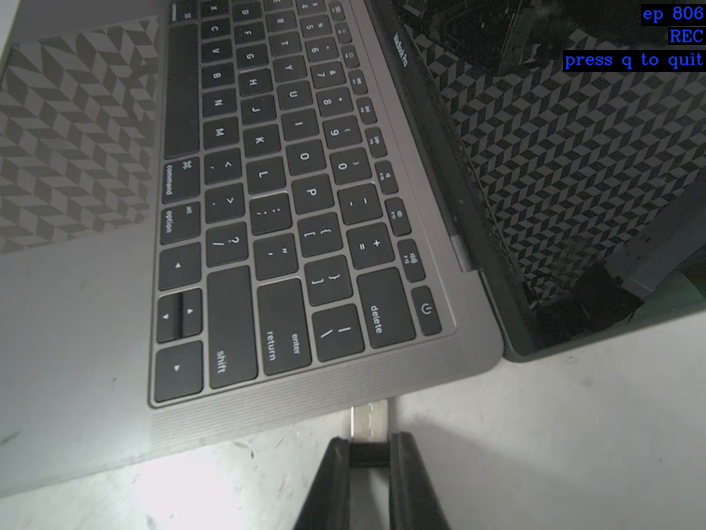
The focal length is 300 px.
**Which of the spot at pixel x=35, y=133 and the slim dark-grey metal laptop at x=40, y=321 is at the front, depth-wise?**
The slim dark-grey metal laptop at x=40, y=321

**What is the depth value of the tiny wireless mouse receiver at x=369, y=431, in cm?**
Approximately 9.5 cm

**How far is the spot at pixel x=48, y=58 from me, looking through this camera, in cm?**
Approximately 14.3 cm

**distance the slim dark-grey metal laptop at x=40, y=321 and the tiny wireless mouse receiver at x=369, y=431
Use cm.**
Approximately 12.3 cm

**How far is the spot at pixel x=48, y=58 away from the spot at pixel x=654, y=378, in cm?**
Approximately 29.0 cm

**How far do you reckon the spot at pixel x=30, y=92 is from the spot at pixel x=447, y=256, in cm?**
Approximately 20.4 cm

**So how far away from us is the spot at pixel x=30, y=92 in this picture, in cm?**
Approximately 13.6 cm

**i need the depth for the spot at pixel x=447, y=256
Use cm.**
Approximately 11.0 cm

